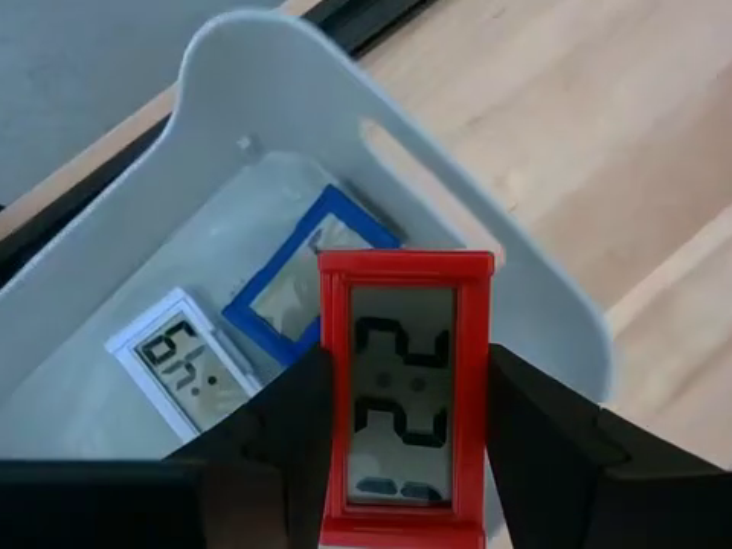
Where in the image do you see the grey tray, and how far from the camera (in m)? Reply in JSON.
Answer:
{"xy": [507, 261], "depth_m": 0.145}

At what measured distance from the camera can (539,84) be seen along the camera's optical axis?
0.709 ft

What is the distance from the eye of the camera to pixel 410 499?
101 mm

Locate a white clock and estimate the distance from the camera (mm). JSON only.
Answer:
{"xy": [191, 363], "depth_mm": 186}

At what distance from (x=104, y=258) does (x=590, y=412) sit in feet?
0.536

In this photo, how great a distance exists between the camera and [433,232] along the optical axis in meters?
0.170

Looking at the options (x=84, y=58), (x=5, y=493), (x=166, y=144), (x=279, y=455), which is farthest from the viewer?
(x=84, y=58)

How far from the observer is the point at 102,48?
87.9 cm

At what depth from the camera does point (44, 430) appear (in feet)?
0.601

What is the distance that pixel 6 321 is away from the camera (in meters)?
0.157

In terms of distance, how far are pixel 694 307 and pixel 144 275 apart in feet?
0.760

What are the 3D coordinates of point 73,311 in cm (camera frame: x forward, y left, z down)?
(17.7, 10.7, 1.4)

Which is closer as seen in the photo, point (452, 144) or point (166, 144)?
point (166, 144)

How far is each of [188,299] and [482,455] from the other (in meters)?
0.129

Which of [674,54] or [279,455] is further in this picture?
[674,54]

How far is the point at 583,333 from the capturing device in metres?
0.139

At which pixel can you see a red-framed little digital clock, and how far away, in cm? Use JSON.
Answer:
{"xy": [403, 400], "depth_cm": 10.0}

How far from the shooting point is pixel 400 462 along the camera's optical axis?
10.1 cm

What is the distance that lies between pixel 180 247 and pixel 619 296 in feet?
0.605

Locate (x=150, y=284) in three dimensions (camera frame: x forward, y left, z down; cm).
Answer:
(19.1, 8.4, 0.4)
